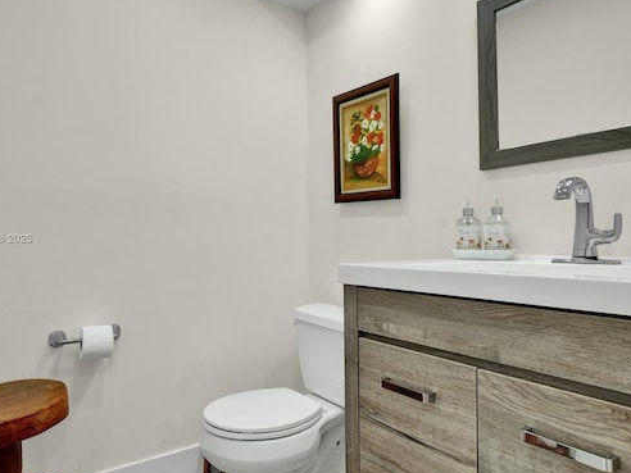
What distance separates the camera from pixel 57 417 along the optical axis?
124 centimetres

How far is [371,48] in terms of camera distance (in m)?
2.01

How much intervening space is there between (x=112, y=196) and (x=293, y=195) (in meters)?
0.86

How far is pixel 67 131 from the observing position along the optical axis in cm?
168

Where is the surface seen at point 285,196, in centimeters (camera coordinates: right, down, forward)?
(-15, -19, 227)

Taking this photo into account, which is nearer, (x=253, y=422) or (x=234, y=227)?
(x=253, y=422)

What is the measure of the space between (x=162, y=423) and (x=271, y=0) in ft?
6.54

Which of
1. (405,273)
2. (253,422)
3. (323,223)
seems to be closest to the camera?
(405,273)

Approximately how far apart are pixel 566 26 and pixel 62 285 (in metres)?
1.88

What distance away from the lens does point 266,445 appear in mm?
1478

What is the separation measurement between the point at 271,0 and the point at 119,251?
1392 millimetres

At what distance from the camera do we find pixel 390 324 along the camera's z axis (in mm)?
1215

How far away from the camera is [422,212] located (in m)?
1.82

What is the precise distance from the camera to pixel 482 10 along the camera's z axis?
160cm

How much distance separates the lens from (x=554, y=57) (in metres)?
1.46

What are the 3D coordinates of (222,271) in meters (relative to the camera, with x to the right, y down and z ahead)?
(-0.42, 0.16, 2.06)

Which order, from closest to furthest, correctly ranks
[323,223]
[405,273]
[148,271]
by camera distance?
[405,273]
[148,271]
[323,223]

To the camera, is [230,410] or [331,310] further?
[331,310]

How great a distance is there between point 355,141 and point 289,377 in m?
1.17

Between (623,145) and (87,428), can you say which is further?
(87,428)

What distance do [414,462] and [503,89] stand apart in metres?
1.17

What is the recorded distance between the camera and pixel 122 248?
1798 mm

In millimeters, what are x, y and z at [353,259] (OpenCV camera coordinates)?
(166, 104, 2096)
